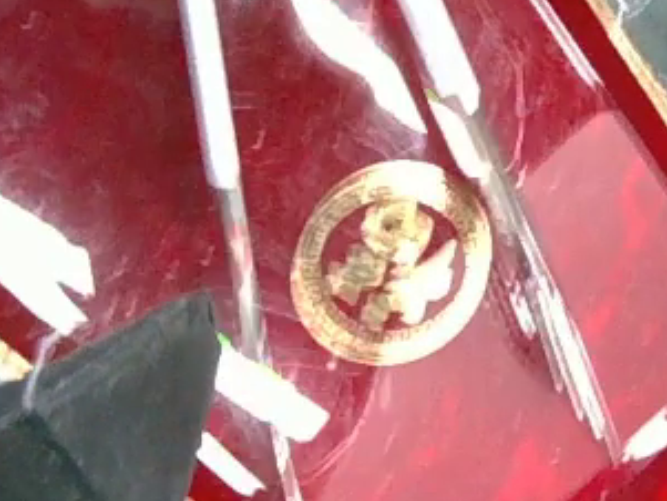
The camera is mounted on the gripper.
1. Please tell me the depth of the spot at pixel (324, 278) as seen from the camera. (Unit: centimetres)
approximately 26.6 centimetres
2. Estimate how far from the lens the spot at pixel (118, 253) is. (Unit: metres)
approximately 0.254 metres
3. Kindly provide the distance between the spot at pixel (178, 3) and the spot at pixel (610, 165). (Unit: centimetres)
approximately 12.6 centimetres
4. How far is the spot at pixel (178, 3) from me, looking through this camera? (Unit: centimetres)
approximately 23.7 centimetres
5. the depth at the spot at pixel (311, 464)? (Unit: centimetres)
approximately 28.3 centimetres
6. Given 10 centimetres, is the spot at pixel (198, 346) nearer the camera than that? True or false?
false
